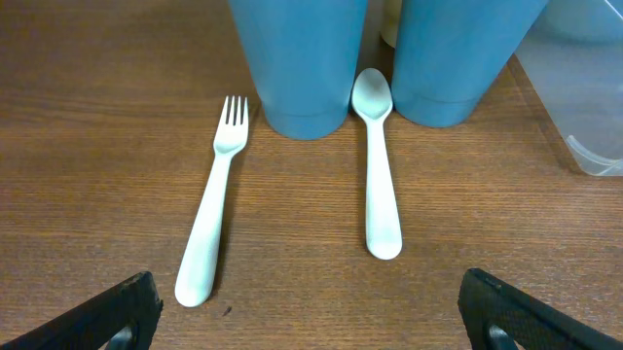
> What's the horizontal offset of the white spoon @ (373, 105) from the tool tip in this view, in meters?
0.05 m to the right
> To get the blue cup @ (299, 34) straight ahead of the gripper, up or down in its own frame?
up
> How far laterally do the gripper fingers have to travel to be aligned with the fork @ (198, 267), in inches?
3 in to the left
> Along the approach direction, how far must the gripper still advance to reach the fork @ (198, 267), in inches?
3 in
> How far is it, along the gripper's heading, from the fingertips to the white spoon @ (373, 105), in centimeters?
18 cm
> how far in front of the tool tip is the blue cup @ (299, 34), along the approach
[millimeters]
114 mm
